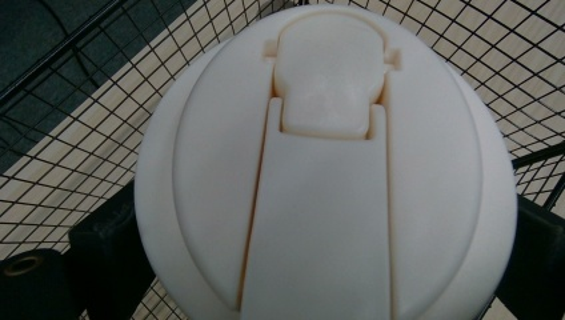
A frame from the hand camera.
How far away does pixel x=485, y=28 sit from the point where this was shot? 11.9in
Which one is less deep in the scene, the white lid located at x=327, y=166 or pixel x=133, y=128? the white lid located at x=327, y=166
Pixel x=77, y=24 is how far from the camera? 42.1in
How far away from the viewer does pixel x=549, y=206 sit? 5.8in
Compute the depth of pixel x=268, y=14 in camera coordinates. 12.2in
